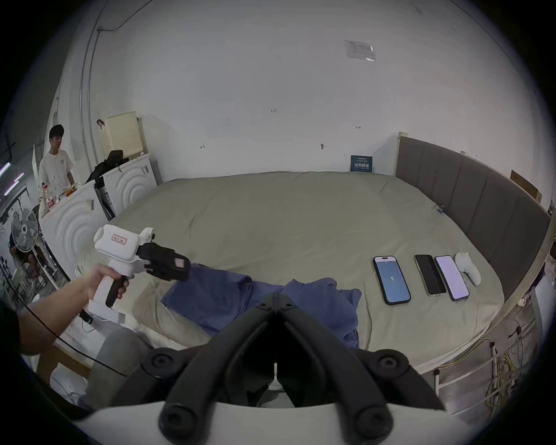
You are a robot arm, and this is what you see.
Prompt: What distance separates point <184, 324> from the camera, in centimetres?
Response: Approx. 28.5 centimetres.

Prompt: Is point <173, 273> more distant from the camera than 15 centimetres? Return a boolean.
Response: True

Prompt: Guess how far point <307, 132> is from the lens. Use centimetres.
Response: Approx. 105.8 centimetres.

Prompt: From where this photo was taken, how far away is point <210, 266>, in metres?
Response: Approx. 0.424 metres.

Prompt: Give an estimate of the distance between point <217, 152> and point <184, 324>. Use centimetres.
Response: Approx. 127.7 centimetres.

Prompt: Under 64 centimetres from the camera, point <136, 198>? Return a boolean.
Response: False

